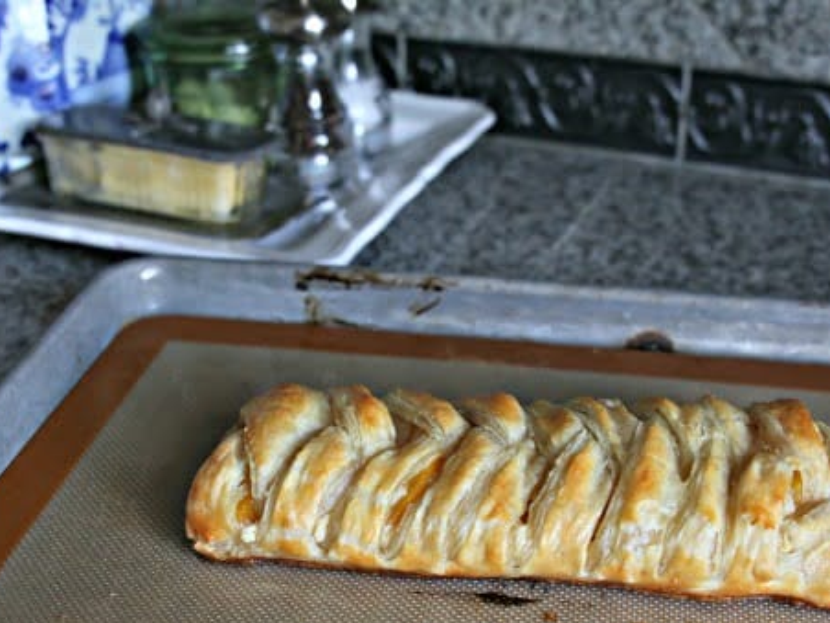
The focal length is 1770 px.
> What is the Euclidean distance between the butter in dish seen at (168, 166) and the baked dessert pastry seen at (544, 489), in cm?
30.8 cm.
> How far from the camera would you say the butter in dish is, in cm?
90.3 cm.
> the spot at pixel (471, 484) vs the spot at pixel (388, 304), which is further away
The spot at pixel (388, 304).
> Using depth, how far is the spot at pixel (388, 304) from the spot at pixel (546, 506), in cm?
17.5 cm.
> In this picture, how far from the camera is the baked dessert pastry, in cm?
70.6 cm.
